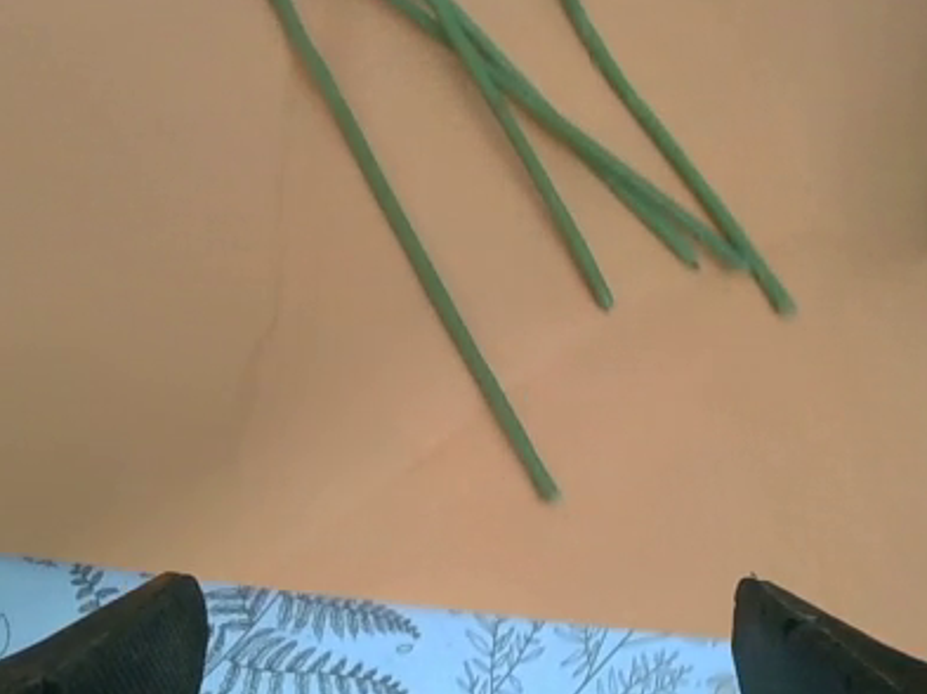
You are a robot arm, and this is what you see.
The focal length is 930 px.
Where along the depth axis is the paper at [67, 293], counting from the camera? Answer: About 10.6 inches
So if I just push forward from here, do I pass within 1.2 inches of the green stem at [437, 293]? Reply YES or NO. Answer: NO
How much farther forward along the gripper's pointing direction is the green stem at [437, 293] than the fingertips? Answer: About 6.0 inches
What direction, left or right, puts the gripper in line with the paper? Answer: Left
